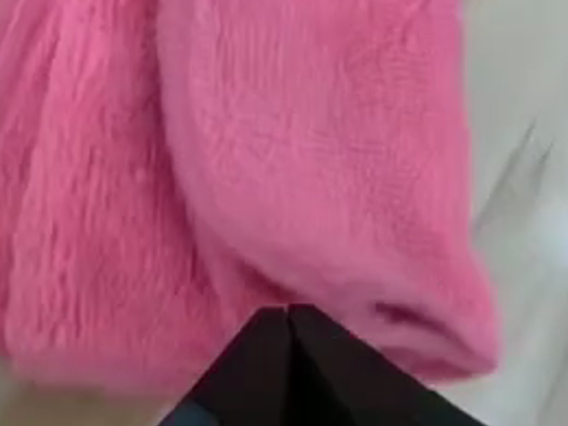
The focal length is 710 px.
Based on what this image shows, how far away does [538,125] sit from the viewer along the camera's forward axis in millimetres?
244

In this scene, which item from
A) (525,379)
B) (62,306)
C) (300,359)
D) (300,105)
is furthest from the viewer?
(525,379)

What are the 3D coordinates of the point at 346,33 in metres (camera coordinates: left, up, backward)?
(-0.013, 0.038, -0.153)

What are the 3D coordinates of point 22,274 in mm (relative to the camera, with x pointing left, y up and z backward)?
(46, -11, -120)

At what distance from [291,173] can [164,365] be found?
43 millimetres

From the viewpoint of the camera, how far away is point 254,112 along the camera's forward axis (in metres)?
0.135

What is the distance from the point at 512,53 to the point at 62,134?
6.67 inches

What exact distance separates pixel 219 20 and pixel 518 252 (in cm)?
13.4

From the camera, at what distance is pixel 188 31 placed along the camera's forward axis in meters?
0.131

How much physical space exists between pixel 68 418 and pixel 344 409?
0.281 feet

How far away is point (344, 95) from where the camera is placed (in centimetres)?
15.0

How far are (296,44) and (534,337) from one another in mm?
130

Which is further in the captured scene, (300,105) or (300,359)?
(300,105)

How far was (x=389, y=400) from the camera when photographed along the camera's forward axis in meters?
0.073

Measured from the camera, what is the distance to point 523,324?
0.727 ft

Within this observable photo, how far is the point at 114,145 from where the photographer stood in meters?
0.130

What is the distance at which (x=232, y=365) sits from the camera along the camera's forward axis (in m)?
0.082

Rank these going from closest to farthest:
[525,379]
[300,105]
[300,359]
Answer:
[300,359] → [300,105] → [525,379]

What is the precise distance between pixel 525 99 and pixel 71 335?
0.587 feet

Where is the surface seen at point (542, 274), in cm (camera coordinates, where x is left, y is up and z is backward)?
(-8.1, -1.9, -23.1)

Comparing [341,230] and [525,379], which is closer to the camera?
[341,230]

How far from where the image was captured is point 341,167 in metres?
0.144

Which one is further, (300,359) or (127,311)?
(127,311)
